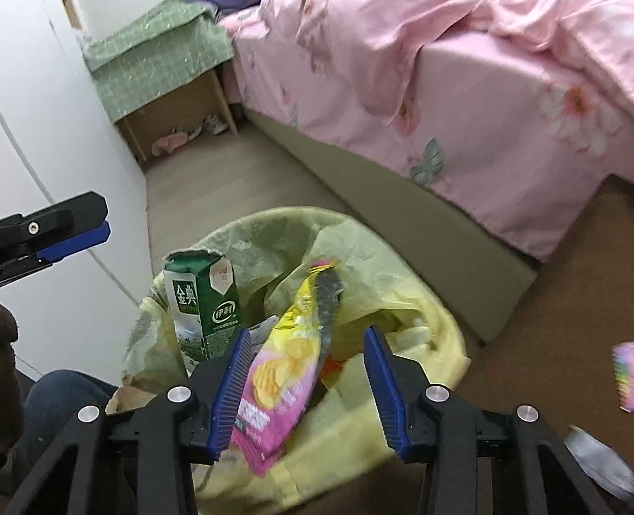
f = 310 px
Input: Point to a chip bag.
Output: (285, 372)
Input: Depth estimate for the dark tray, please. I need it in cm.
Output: No dark tray in view
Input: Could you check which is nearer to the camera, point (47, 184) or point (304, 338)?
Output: Point (304, 338)
